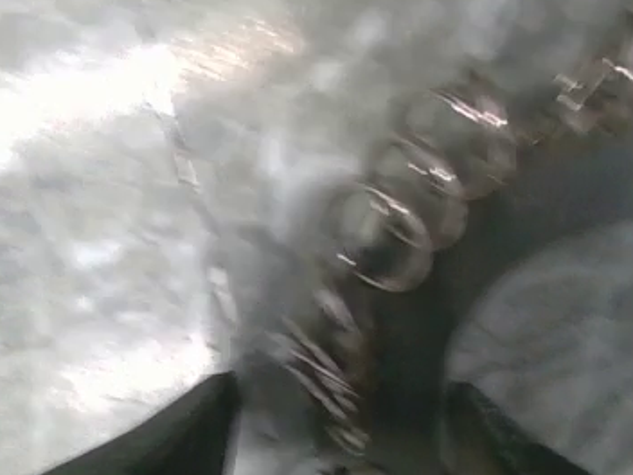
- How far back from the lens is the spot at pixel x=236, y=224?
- 14.4 cm
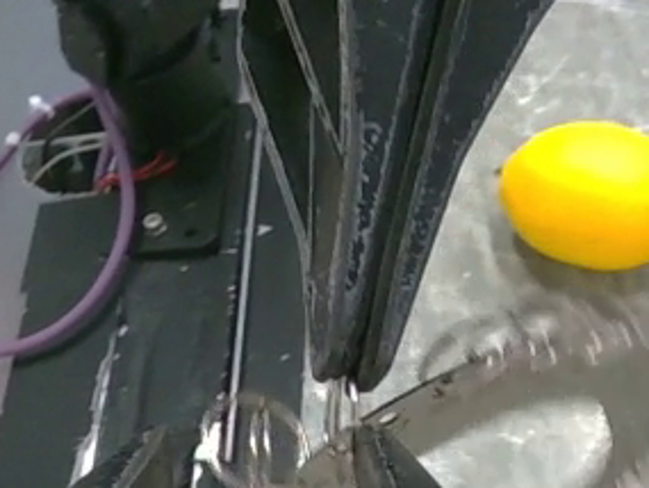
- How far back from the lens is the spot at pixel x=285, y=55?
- 18.5 cm
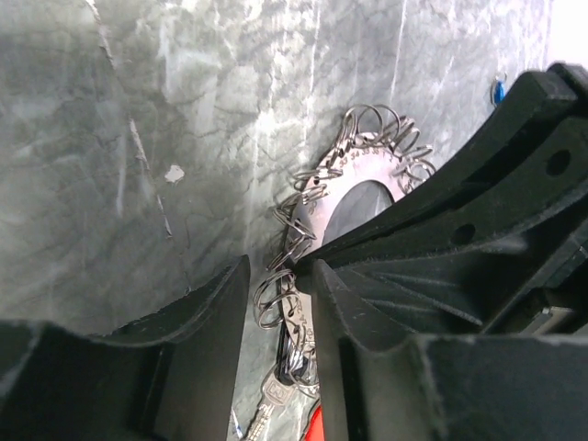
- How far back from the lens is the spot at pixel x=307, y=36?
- 15.7 cm
